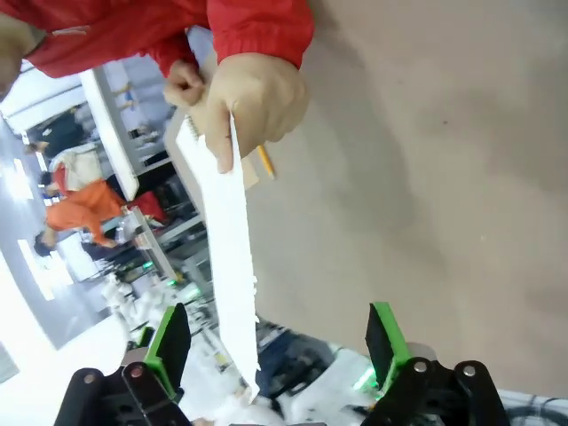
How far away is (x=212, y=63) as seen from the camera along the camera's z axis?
47.3cm

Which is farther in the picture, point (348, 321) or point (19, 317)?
point (19, 317)

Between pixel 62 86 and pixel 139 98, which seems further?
pixel 62 86

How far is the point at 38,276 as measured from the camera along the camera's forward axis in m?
3.535

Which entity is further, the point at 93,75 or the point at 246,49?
the point at 93,75

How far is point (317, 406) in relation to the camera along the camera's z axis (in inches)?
29.57

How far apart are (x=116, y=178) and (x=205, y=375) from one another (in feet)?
6.224

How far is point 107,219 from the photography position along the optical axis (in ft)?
7.885

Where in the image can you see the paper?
(228, 240)

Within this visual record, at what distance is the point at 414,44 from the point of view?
228 mm

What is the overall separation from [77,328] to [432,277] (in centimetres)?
485.8

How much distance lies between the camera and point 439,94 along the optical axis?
0.236 m

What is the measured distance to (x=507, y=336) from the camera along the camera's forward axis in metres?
0.280

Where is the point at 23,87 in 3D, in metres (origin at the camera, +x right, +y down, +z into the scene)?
(-4.262, -2.198, 3.670)

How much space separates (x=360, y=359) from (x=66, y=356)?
416.7 centimetres

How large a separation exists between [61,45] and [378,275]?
62.9 cm

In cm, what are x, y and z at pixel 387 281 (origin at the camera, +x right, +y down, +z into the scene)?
(13.6, 7.9, 40.7)

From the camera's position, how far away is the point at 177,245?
2976 mm
